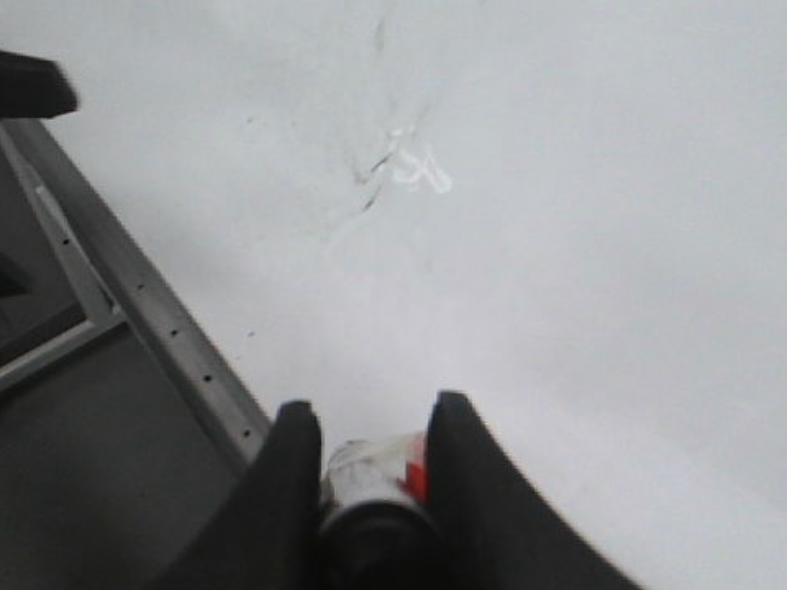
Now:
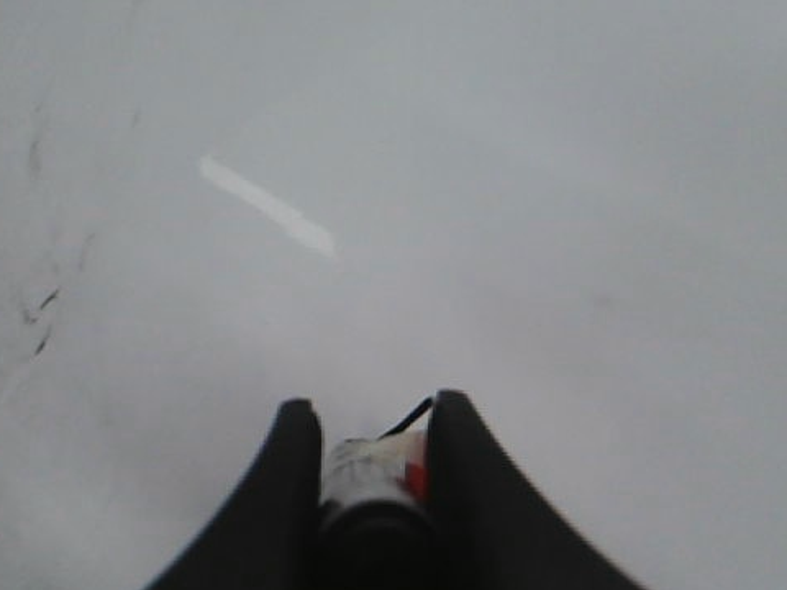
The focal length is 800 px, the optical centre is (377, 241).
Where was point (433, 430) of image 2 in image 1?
on the gripper
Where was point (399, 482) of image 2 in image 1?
on the gripper
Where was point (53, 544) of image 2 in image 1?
[361, 376]
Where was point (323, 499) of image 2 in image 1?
on the gripper
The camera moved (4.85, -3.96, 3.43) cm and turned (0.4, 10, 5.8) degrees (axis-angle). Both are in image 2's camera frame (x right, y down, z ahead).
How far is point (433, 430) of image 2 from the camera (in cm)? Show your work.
In image 1: it moves with the camera, so can't triangulate
Estimated depth: about 10.4 cm
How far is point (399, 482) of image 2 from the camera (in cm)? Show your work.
In image 1: it moves with the camera, so can't triangulate
Estimated depth: about 10.5 cm
